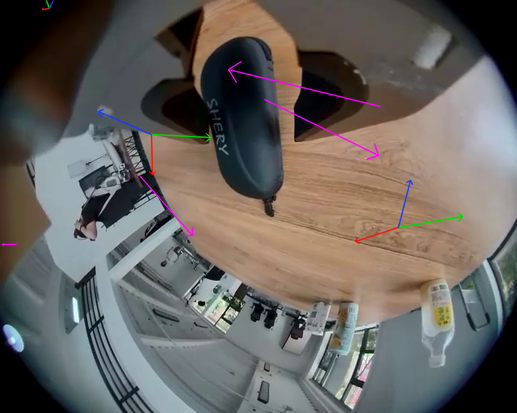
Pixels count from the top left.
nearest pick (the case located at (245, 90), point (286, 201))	case located at (245, 90)
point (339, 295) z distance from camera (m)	0.229
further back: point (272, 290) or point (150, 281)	point (150, 281)
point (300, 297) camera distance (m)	0.337
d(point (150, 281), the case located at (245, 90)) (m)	5.395
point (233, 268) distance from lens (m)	0.484
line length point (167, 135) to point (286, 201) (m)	0.152
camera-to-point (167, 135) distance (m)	0.073
